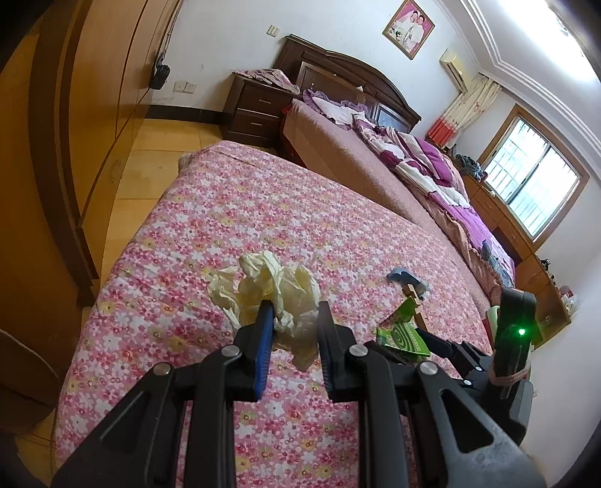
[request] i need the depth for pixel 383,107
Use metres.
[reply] 2.13 meters
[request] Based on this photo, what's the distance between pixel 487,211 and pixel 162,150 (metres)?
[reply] 3.53 meters
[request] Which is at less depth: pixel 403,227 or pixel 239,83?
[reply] pixel 403,227
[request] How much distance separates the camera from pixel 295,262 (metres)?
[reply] 0.23 meters
